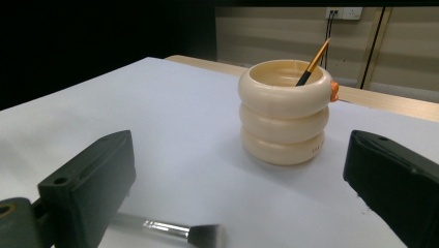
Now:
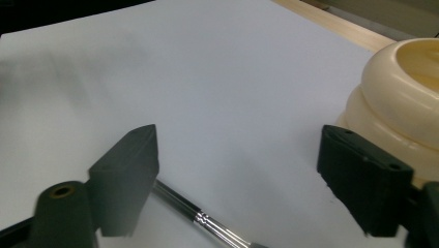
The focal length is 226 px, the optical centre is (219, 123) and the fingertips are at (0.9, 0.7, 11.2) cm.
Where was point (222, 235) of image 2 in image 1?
[167, 229]
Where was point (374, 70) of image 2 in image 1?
[243, 87]
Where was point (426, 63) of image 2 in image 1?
[275, 77]
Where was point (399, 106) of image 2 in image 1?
[257, 100]
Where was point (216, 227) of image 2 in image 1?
[163, 226]
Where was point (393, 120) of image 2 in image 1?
[259, 110]
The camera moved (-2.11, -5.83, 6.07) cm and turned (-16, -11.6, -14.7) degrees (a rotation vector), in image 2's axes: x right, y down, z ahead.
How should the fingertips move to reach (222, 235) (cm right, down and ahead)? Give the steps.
In image 1: (167, 229)
Lens distortion: small
With the camera's turn undone = (167, 229) rotated by (16, 11.6, 14.7) degrees = (201, 149)
Shift in y = 149 - 235 = -86 px
Pixels from centre = 149 - 123 = 26 px
Depth = (focal length * move down - pixels from centre * move ahead) / shift = (226 * (-5.83) - 26 * 6.07) / (-86) = (-1317.58 - 157.82) / (-86) = -1475.4 / (-86) = 17.2 cm
Right of the camera = (x - centre x) * depth / focal length = (222 - 219) * 17.2 / 226 = 0.2 cm
Down from the camera = (y - centre y) * depth / focal length = (235 - 123) * 17.2 / 226 = 8.5 cm
Offset = (right, down, depth) - fingertips = (0.2, 8.5, 17.2) - (0.9, 0.7, 11.2) = (-0.7, 7.8, 6.0) cm
Between the fingers? no
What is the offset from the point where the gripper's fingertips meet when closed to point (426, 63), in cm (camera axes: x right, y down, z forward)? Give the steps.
In image 1: (275, 77)
Lens distortion: small
With the camera's turn undone = (275, 77) rotated by (16, 11.6, 14.7) degrees = (356, 25)
Shift in x = 356 - 426 = -70 px
Pixels from centre = 356 - 219 = 137 px
Depth = (focal length * move right - pixels from centre * move ahead) / shift = (226 * (-2.11) - 137 * 6.07) / (-70) = (-476.86 - 831.59) / (-70) = -1308.45 / (-70) = 18.7 cm
Right of the camera ~ 17.3 cm
Down from the camera ~ -5.0 cm
Offset = (right, down, depth) - fingertips = (17.3, -5.0, 18.7) - (0.9, 0.7, 11.2) = (16.4, -5.7, 7.5) cm
Between the fingers? no
